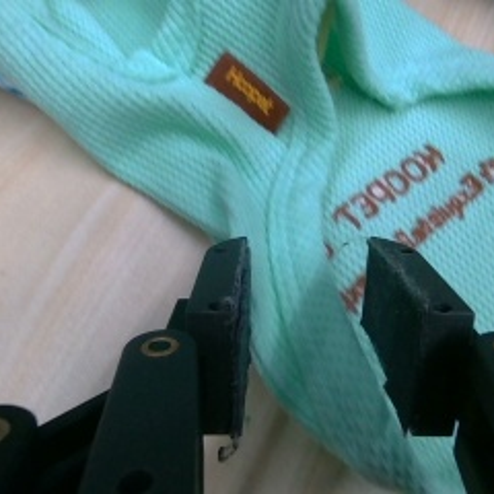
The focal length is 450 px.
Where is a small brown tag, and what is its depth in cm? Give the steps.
Pixel: (231, 77)
Edge pixels: (216, 66), (284, 119)
Size in pixels = sqrt((284 - 216)**2 + (119 - 66)**2) = 86 px
True size ~ 2.8 cm
Depth = focal length * true size / size in pixels = 450 * 2.8 / 86 = 14.7 cm
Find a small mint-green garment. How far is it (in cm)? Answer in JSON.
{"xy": [441, 151], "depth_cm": 15.5}
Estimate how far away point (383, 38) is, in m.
0.16
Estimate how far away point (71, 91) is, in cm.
13.1
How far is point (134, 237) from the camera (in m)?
0.14
